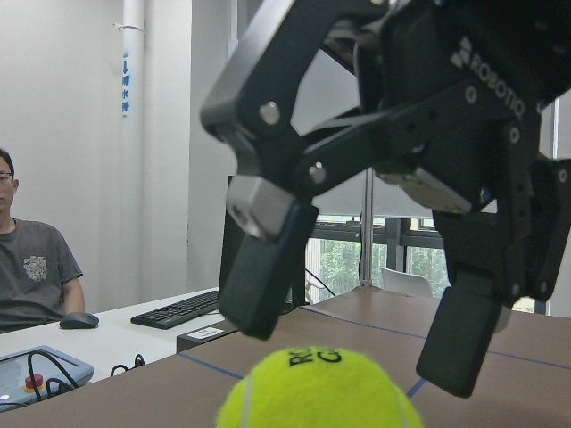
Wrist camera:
Seen from the camera, which is farther off, the point at [426, 130] or the point at [239, 346]? -> point at [239, 346]
Depth estimate for the point at [552, 49], please. Use mm. -> 171
Determine whether the point at [201, 333] is located at a distance greater than 400 millimetres from the camera. (Y/N) -> Y
If you measured from the camera, would the point at [203, 106] or the point at [37, 102] be closer? -> point at [203, 106]
From this vantage point, how far off is the point at [101, 149] in mm? -> 2650
Distance of the point at [101, 149] relative to the point at [239, 346] in mm? -> 2239
Please compute the straight-line distance between the point at [552, 49] and the point at [203, 106]. Use mm. -> 145
